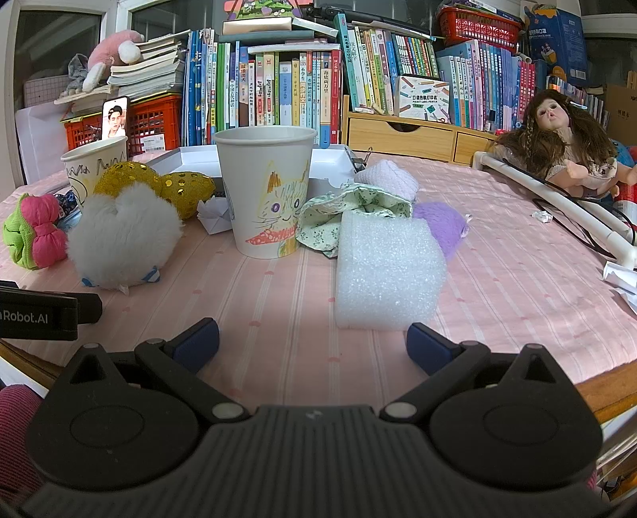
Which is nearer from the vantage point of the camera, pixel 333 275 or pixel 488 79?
pixel 333 275

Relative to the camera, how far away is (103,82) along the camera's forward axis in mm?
492

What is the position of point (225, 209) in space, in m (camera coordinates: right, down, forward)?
(-0.074, -0.036, 0.236)

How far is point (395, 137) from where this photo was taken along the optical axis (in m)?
0.58

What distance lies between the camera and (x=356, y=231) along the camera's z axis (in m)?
0.16

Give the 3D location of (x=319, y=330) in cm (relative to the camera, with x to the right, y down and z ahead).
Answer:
(0.3, 4.2, 15.7)

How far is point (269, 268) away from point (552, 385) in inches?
7.25

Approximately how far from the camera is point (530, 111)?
39.5cm

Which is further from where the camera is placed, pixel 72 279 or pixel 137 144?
pixel 137 144

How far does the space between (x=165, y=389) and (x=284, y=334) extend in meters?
0.09

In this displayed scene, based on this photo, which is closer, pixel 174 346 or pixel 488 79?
pixel 174 346

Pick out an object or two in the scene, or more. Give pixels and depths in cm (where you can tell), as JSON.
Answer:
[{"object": "doll", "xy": [565, 147]}, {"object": "floral cloth", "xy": [321, 222], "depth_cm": 22.1}, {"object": "white foam block", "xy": [386, 274], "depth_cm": 14.0}, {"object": "white tray", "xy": [330, 159], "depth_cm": 48.8}, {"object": "white tube", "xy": [557, 199], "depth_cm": 31.2}, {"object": "lilac cloth", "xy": [386, 179], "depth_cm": 21.9}]

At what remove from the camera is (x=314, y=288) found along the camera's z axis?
0.624ft

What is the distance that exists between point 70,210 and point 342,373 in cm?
35.2

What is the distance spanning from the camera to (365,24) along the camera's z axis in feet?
1.73

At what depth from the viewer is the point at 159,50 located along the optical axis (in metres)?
0.51

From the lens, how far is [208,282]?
191mm

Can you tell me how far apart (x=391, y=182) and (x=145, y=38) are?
1.08 metres
